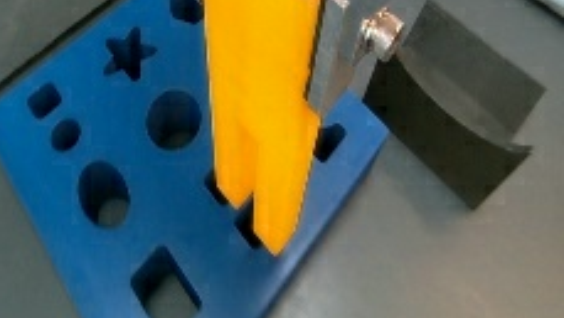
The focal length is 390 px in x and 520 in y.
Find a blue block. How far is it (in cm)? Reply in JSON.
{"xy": [119, 114], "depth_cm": 30.0}
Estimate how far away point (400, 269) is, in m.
0.304
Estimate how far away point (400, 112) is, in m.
0.340
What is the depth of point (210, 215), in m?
0.267
